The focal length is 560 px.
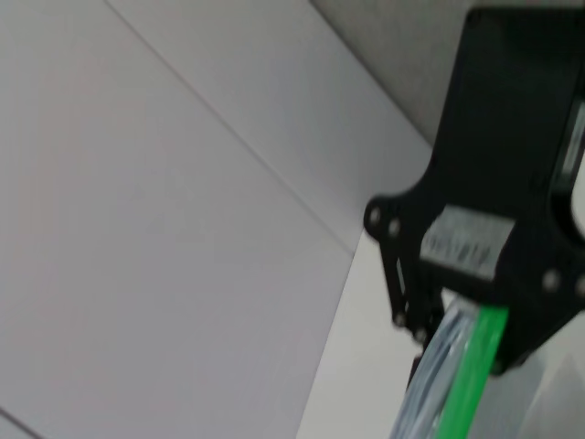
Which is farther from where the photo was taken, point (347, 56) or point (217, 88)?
point (347, 56)

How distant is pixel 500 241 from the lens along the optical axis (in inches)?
5.55

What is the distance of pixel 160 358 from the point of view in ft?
1.544

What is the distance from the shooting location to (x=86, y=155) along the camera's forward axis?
48.6cm

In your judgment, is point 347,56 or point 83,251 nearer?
point 83,251

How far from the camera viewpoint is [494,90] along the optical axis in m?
0.142

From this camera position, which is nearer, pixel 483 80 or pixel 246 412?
pixel 483 80

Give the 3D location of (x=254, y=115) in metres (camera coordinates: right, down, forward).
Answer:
(-0.038, -0.127, 0.662)

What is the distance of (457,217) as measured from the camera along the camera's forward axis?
14.9 cm

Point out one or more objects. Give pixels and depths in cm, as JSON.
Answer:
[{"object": "strip", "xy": [471, 375], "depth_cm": 13.1}]

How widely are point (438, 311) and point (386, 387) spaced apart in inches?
12.79

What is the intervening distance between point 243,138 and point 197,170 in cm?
8.9

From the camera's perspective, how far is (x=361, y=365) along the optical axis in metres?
0.516

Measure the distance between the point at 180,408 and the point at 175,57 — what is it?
0.361 m

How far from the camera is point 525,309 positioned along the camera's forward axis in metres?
0.137

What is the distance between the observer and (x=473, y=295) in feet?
0.478

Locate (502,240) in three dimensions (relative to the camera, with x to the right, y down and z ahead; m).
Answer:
(0.054, 0.005, 0.140)

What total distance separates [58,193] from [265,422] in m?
0.276
